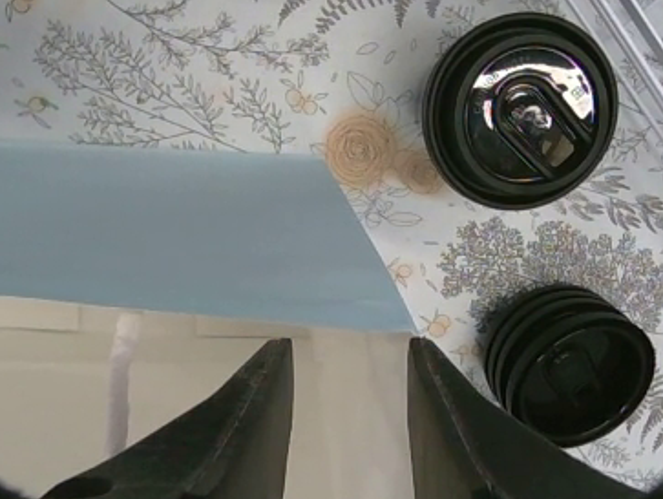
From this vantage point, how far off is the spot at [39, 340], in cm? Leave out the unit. 40.1
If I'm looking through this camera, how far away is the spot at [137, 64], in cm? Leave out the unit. 39.9
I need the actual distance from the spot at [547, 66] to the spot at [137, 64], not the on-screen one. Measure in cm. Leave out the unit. 22.0
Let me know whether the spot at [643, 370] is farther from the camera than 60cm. no
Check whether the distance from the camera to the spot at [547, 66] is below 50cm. yes
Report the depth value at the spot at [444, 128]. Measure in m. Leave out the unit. 0.322
